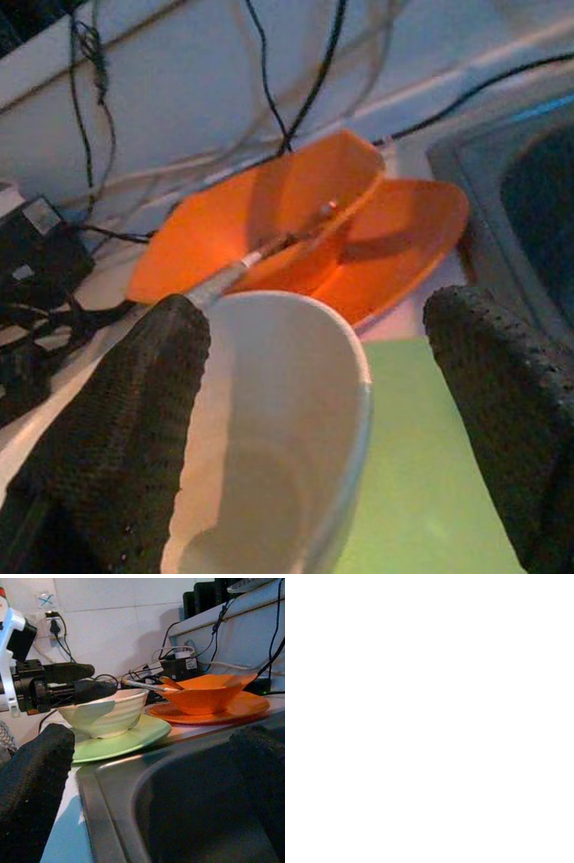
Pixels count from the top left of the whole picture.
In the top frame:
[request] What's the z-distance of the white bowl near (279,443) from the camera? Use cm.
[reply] About 20.4 centimetres
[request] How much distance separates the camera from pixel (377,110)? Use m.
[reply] About 0.475 metres
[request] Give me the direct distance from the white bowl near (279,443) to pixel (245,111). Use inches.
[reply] About 14.5 inches
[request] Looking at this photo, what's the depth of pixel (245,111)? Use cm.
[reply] About 47.9 centimetres
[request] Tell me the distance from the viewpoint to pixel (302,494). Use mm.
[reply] About 191 millimetres
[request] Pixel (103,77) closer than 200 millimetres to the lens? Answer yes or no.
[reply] No
